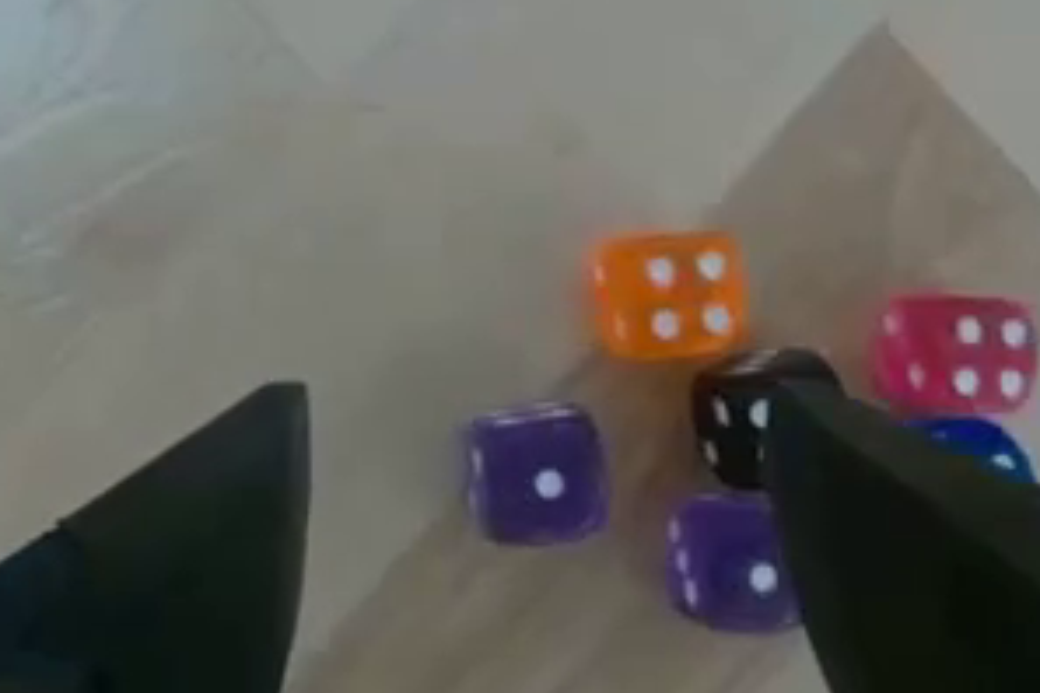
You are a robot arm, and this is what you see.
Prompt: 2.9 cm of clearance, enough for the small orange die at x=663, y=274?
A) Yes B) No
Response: A) Yes

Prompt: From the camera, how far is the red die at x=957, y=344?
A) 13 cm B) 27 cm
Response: A) 13 cm

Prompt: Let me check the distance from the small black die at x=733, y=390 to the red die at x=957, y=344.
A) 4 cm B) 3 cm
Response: B) 3 cm

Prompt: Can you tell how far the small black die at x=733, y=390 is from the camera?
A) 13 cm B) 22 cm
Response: A) 13 cm

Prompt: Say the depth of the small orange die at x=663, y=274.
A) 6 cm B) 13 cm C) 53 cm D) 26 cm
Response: B) 13 cm

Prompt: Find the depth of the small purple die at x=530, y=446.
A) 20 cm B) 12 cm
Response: B) 12 cm

